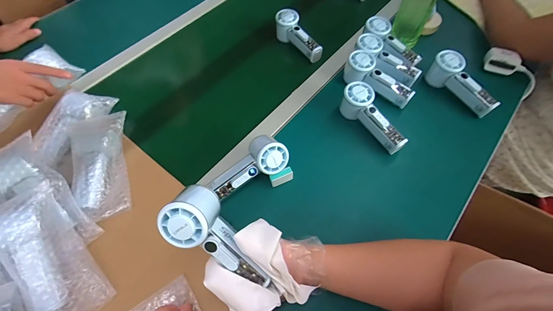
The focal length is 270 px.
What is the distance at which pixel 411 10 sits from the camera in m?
0.574

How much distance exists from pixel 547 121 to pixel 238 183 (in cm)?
80.0

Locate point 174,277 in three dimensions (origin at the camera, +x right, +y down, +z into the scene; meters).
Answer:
(-0.169, 0.200, 0.446)

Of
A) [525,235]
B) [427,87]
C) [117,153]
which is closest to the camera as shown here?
[117,153]

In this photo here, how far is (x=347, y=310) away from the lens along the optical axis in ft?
1.246

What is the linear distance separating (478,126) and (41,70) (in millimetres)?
893

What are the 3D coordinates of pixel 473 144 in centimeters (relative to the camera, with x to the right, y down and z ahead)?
(45.3, -2.6, 62.3)

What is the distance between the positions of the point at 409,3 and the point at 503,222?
2.290 feet

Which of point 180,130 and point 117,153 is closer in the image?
point 117,153

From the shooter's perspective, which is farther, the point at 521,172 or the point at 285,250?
the point at 521,172

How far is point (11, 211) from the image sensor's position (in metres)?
0.369

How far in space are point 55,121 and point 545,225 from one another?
1224 mm

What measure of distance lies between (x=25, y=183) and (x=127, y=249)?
18.2 cm

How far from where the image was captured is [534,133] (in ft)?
2.309

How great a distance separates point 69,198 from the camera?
1.447 feet

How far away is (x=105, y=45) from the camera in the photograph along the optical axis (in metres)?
0.815

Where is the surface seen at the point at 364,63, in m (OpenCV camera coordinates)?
(0.180, -0.189, 0.555)

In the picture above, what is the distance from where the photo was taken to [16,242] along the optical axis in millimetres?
358

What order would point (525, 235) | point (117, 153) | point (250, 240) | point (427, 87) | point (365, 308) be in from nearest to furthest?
1. point (250, 240)
2. point (365, 308)
3. point (117, 153)
4. point (427, 87)
5. point (525, 235)

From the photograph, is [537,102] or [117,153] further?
[537,102]

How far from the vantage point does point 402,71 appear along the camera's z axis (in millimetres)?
571

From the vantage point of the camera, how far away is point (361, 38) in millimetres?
583

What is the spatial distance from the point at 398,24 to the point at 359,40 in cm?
12.4
